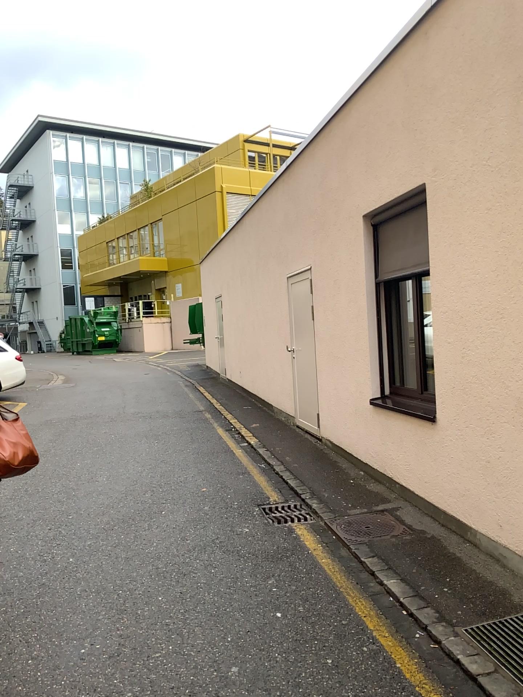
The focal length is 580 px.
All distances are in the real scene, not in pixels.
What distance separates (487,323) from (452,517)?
4.94 feet

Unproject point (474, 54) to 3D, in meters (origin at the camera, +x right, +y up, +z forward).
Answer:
(1.28, 1.72, 3.48)

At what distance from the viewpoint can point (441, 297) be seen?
4.03 metres

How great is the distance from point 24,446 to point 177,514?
5.99 feet

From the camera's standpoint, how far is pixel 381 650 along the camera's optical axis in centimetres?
279

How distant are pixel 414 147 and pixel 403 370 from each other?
1788 millimetres

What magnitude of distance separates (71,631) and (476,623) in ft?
6.81

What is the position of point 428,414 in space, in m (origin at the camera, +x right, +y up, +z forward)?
(1.25, -0.55, 4.32)

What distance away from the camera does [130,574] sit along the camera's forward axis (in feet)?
11.9

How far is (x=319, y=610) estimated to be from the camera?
3.17 m

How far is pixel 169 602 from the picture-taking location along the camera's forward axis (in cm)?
327

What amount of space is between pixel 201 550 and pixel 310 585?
35.8 inches

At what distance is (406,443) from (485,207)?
209cm

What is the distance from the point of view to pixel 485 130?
11.2ft

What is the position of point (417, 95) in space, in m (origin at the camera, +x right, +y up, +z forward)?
(1.14, 1.78, 4.20)

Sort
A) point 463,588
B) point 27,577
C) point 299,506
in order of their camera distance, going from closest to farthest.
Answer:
point 463,588, point 27,577, point 299,506

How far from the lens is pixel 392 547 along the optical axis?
391 cm

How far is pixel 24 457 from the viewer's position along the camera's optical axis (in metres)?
3.27

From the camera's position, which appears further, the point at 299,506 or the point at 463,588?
the point at 299,506

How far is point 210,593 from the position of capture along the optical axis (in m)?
3.38

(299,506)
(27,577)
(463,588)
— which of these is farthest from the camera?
(299,506)
